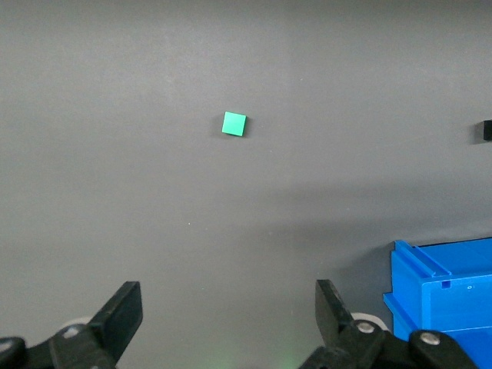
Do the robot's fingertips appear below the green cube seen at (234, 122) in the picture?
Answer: Yes
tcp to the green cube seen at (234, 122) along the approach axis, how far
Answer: Around 0.367 meters
